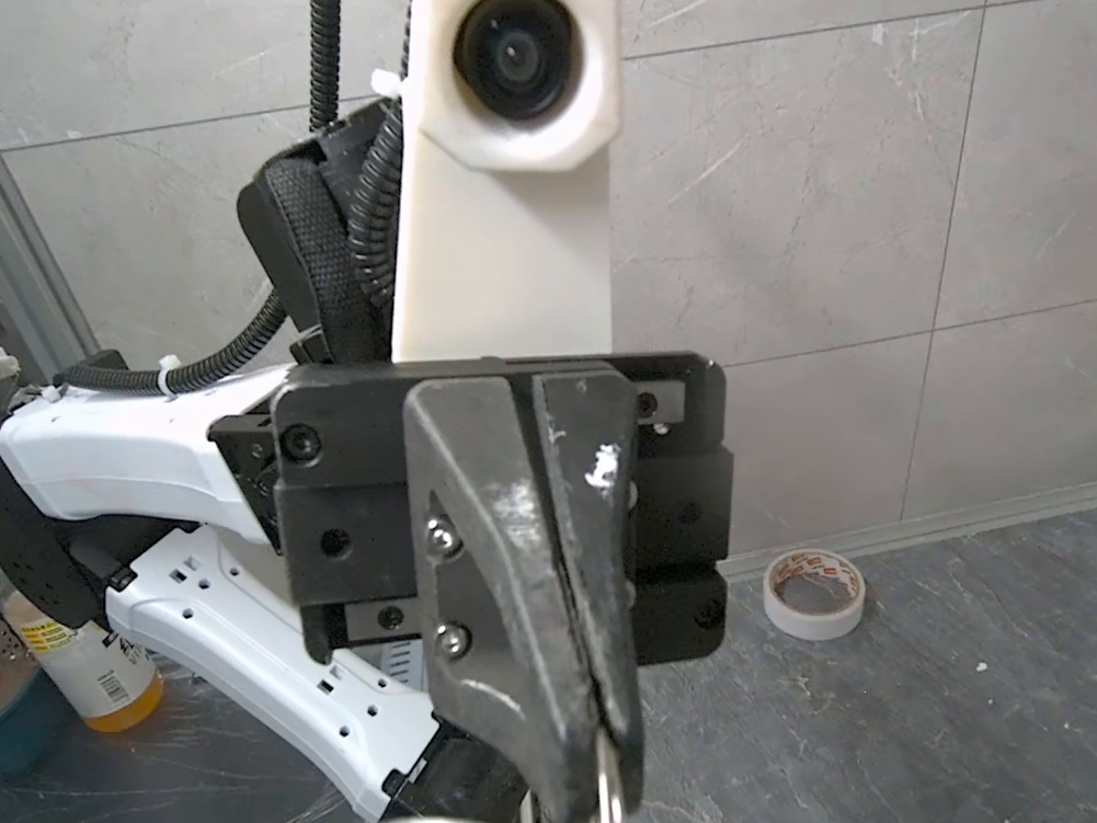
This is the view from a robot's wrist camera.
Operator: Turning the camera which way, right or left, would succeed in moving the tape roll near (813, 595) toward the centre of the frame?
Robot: right
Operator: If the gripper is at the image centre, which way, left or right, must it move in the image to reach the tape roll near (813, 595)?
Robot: right
